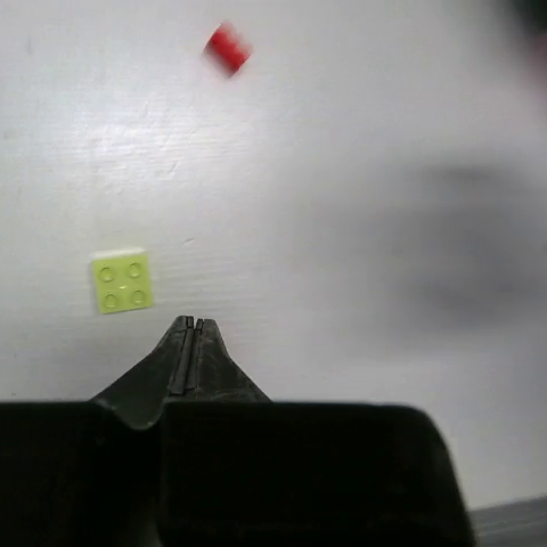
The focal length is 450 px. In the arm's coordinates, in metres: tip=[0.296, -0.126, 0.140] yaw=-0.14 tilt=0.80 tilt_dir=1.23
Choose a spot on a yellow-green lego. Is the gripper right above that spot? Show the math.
Yellow-green lego: pixel (123, 285)
Going straight down, the gripper lands at: (161, 282)
Offset right in the image: about -0.023 m
Offset up in the image: about 0.001 m
Image right, in the arm's axes = (cos(yaw), sin(yaw)) = (cos(-0.14), sin(-0.14)) = (0.990, -0.140)
Image up, in the arm's axes = (-sin(yaw), cos(yaw)) = (0.140, 0.990)
Move = offset right * image right + offset up * image up = -0.023 * (0.990, -0.140) + 0.001 * (0.140, 0.990) = (-0.023, 0.004) m
Target = tip + move = (0.296, -0.126) + (-0.023, 0.004) = (0.273, -0.122) m
Length of the move = sqrt((-0.023)^2 + 0.004^2) = 0.023 m
Lined up (within 0.02 m)? 0.023 >= 0.02, so no
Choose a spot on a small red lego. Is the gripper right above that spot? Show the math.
Small red lego: pixel (225, 42)
Going straight down, the gripper lands at: (161, 282)
Offset right in the image: about 0.037 m
Offset up in the image: about 0.143 m
Image right, in the arm's axes = (cos(yaw), sin(yaw)) = (cos(-0.14), sin(-0.14)) = (0.990, -0.140)
Image up, in the arm's axes = (-sin(yaw), cos(yaw)) = (0.140, 0.990)
Move = offset right * image right + offset up * image up = 0.037 * (0.990, -0.140) + 0.143 * (0.140, 0.990) = (0.057, 0.136) m
Target = tip + move = (0.296, -0.126) + (0.057, 0.136) = (0.353, 0.010) m
Length of the move = sqrt(0.057^2 + 0.136^2) = 0.147 m
Lined up (within 0.02 m)? 0.147 >= 0.02, so no
